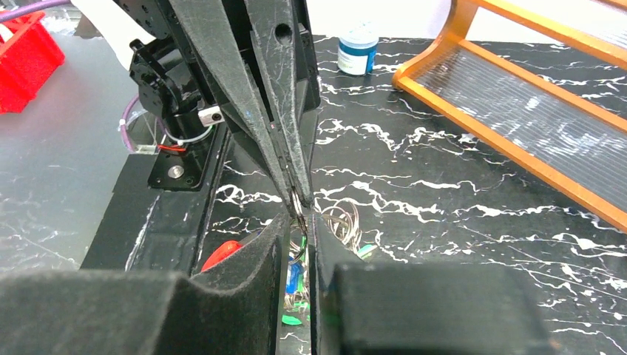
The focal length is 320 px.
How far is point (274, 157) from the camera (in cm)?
14.6
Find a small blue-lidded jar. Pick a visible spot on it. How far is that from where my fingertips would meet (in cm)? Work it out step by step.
Where the fingertips would meet: at (297, 218), depth ≈ 14.9 cm
Small blue-lidded jar: at (358, 42), depth ≈ 50.5 cm
Forward = object depth - fingertip depth = 50.5 - 14.9 = 35.6 cm
Right of the fingertips ≈ 7.8 cm
Down from the fingertips ≈ -23.6 cm
Distance = sqrt(forward^2 + right^2 + down^2) = sqrt(35.6^2 + 7.8^2 + (-23.6)^2) = 43.4 cm
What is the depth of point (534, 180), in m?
0.424
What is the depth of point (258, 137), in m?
0.145
